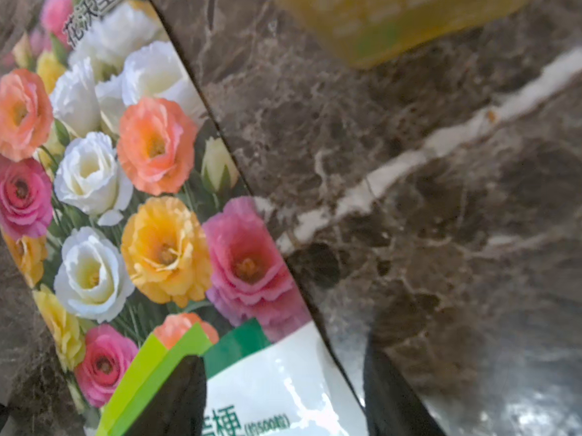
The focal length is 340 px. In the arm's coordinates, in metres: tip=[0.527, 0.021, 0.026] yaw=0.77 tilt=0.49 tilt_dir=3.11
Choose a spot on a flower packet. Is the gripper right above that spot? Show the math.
Flower packet: at (136, 237)
Spot straight below the gripper: (294, 353)
Gap right in the image ≈ -0.061 m
Gap up in the image ≈ 0.027 m
Image right, in the arm's axes = (cos(yaw), sin(yaw)) = (cos(0.77), sin(0.77)) = (0.718, 0.696)
Image up, in the arm's axes = (-sin(yaw), cos(yaw)) = (-0.696, 0.718)
Move = gap right × image right + gap up × image up = -0.061 × (0.718, 0.696) + 0.027 × (-0.696, 0.718) = (-0.063, -0.023) m
New position = tip + move = (0.527, 0.021) + (-0.063, -0.023) = (0.464, -0.002) m
Length of the move = √((-0.063)² + (-0.023)²) = 0.067 m
Lined up (within 0.02 m)? 0.067 ≥ 0.02, so no
